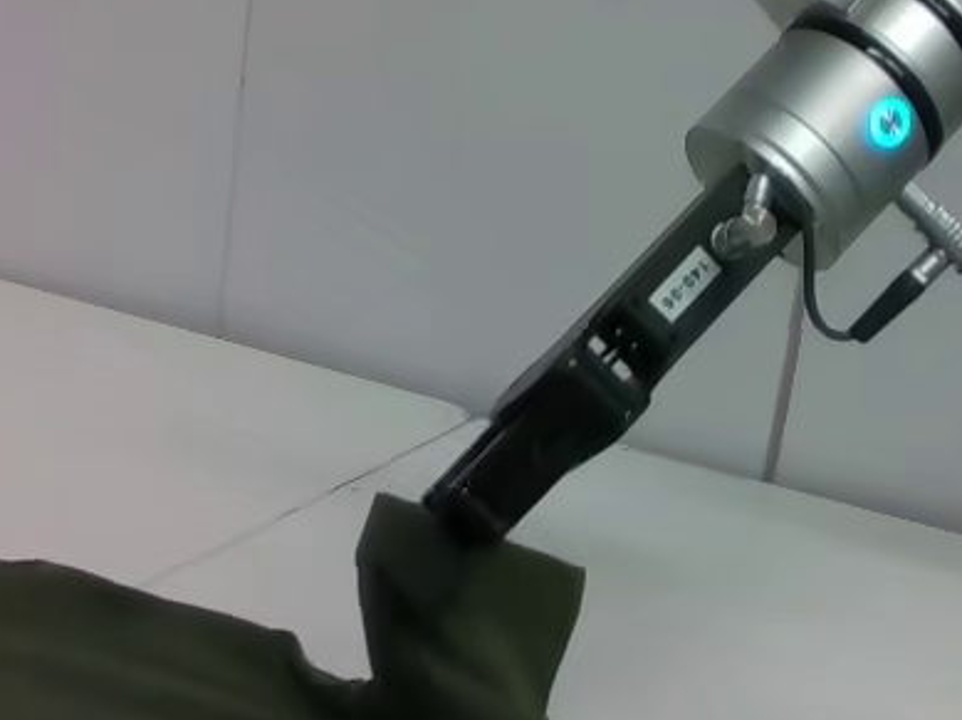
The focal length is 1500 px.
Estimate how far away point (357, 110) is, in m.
0.921
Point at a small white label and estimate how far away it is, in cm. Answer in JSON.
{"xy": [696, 275], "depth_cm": 46.5}
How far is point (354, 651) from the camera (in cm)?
58.3
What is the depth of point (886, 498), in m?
0.843
